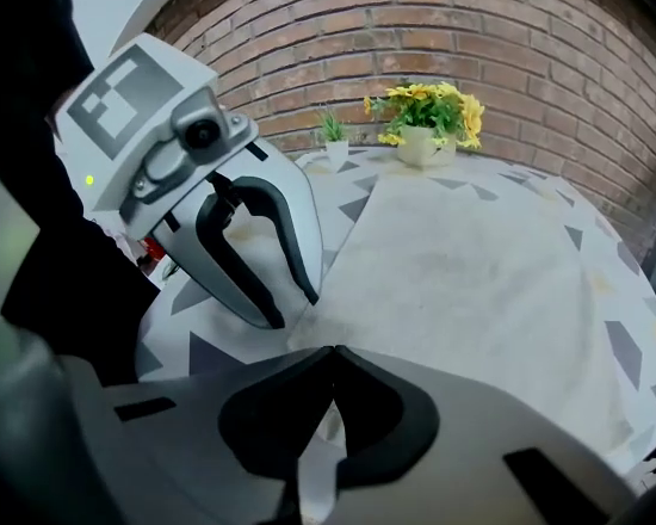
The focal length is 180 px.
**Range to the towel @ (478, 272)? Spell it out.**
Thirteen centimetres

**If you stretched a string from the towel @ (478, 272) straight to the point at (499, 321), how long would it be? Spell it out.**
Five centimetres

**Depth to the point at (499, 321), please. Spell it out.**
Ten centimetres

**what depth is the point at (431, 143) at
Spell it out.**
Twenty-seven centimetres

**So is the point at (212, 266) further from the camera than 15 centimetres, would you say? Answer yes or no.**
No

